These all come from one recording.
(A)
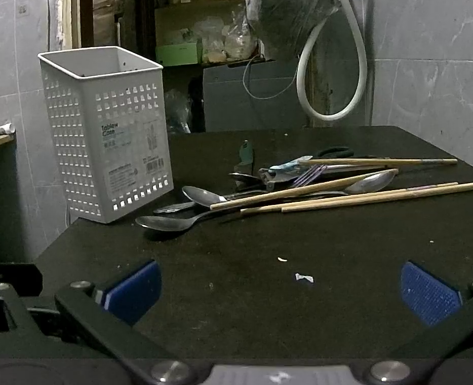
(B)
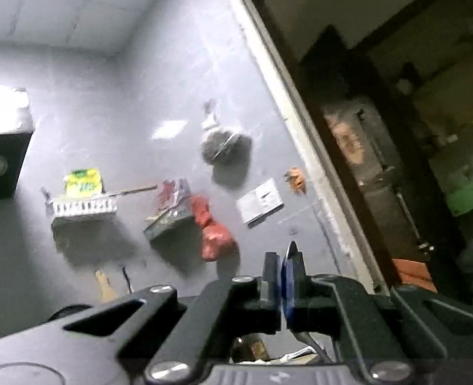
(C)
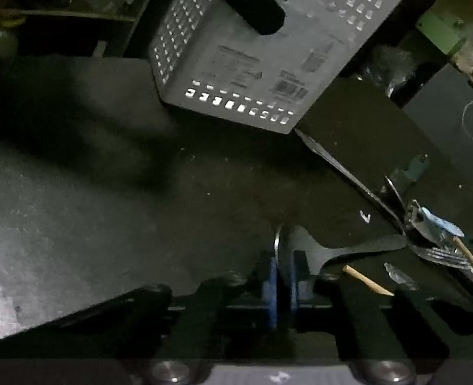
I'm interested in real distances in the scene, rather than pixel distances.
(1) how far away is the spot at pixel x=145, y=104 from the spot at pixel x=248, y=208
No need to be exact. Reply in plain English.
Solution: The 3D distance between the spot at pixel x=248, y=208 and the spot at pixel x=145, y=104 comes to 87 mm.
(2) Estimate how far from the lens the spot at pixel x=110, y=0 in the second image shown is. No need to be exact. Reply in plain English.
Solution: From the look of it, the spot at pixel x=110, y=0 in the second image shown is 1513 mm from the camera.
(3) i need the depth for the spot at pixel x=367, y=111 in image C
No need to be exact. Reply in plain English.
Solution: The estimated depth of the spot at pixel x=367, y=111 in image C from the camera is 481 mm.
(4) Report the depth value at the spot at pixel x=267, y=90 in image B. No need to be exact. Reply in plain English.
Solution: The camera sees the spot at pixel x=267, y=90 in image B at a depth of 1140 mm.
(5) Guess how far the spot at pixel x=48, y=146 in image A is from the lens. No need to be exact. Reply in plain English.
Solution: The spot at pixel x=48, y=146 in image A sits 1078 mm from the camera.
